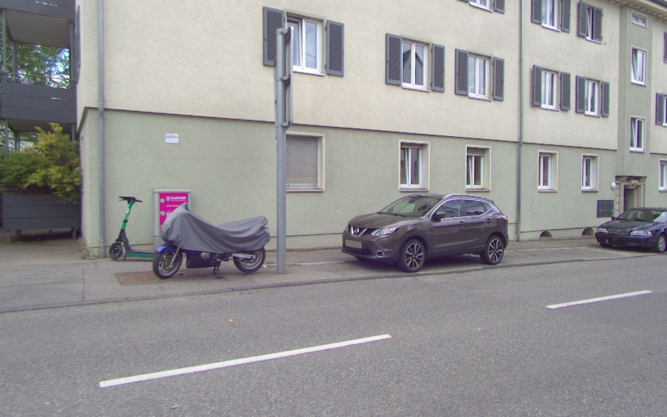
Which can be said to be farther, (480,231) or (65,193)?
(65,193)

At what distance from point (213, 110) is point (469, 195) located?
9021mm

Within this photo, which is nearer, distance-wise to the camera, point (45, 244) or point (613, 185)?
point (45, 244)

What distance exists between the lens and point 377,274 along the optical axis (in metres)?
8.67

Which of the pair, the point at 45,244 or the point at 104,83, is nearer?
the point at 104,83

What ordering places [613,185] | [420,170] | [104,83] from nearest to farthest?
[104,83] → [420,170] → [613,185]

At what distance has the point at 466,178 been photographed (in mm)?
15277

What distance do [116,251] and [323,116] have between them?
19.9 ft

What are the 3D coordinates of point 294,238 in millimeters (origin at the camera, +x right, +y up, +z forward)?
(-1037, -754, 11383)

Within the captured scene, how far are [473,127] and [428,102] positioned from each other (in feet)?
6.96

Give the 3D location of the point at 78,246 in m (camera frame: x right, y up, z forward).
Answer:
(-6.12, -0.87, 10.05)

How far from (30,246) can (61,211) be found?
1.76 meters

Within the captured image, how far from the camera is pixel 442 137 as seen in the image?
14190 mm

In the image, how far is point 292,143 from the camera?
11.4 meters

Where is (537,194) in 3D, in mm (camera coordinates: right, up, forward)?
(7657, 504, 17058)

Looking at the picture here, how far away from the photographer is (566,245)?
14.9 m

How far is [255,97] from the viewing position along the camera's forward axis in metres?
10.5

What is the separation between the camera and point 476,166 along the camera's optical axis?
15.7 metres

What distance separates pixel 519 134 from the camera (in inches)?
633

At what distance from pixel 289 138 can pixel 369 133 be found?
8.33 ft

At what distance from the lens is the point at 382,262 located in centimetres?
996

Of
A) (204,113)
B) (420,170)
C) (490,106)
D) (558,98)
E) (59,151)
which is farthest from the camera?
(558,98)

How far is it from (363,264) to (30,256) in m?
7.18
